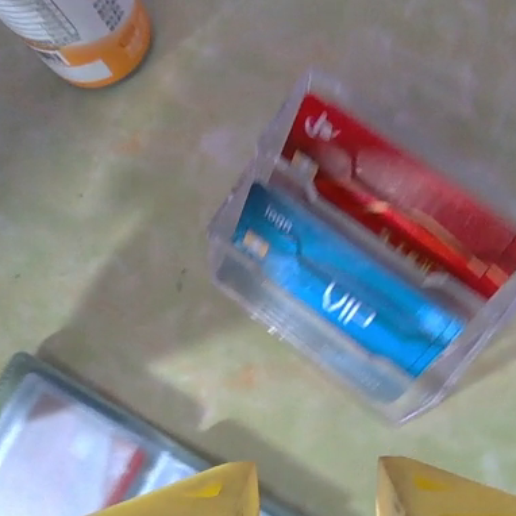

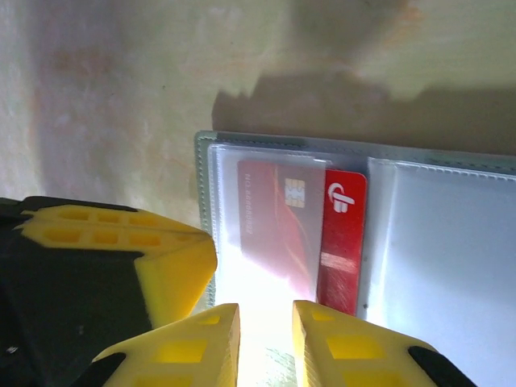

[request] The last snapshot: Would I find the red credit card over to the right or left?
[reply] Right.
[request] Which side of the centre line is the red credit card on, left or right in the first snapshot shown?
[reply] Right.
